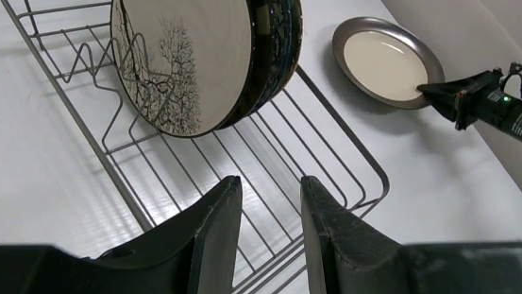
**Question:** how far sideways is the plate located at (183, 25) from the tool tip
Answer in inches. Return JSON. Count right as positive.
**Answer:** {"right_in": -3.8}

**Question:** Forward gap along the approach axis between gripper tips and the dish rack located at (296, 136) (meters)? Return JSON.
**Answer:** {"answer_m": 0.266}

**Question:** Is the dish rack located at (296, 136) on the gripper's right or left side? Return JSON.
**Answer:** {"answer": "right"}

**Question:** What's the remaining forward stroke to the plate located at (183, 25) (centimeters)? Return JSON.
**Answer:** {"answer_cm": 25.2}

